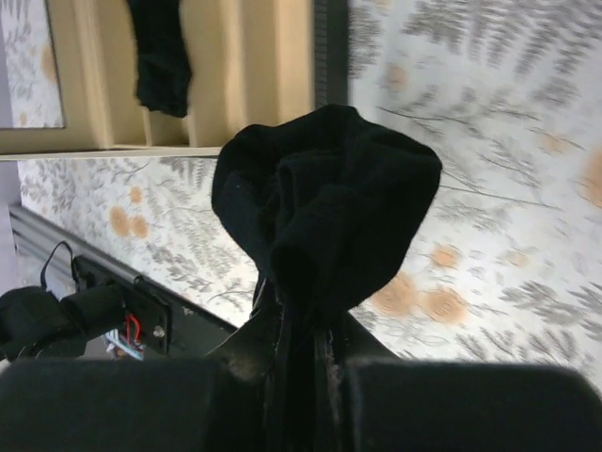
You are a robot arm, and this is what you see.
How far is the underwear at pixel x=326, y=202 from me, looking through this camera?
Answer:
about 9.8 centimetres
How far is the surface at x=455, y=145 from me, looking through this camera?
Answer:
about 27.3 centimetres
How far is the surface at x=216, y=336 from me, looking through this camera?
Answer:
about 45.5 centimetres
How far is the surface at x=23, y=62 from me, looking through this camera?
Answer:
about 55.3 centimetres
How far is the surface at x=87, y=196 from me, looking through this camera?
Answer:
about 53.9 centimetres
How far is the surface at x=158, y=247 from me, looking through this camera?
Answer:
about 48.0 centimetres
